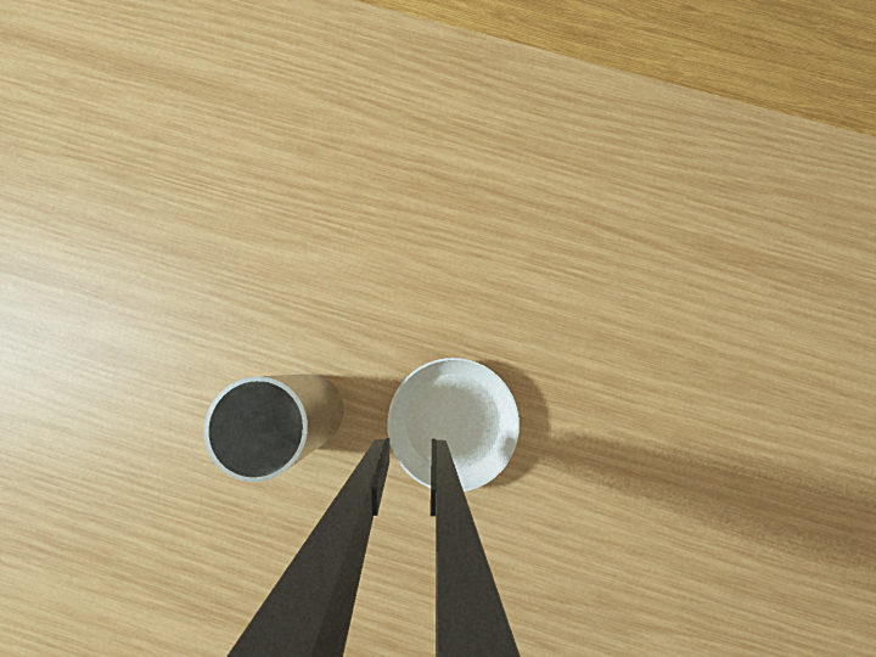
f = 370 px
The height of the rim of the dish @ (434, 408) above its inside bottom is 1 centimetre.
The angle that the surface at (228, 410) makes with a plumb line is 0°.
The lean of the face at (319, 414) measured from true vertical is 0°.
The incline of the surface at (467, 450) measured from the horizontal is 0°.
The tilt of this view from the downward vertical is 6°.
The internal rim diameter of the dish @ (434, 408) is 7 centimetres.
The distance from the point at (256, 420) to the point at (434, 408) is 10 centimetres.
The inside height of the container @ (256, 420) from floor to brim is 6 centimetres.
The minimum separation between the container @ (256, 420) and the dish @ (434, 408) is 3 centimetres.
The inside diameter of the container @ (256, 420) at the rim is 4 centimetres.
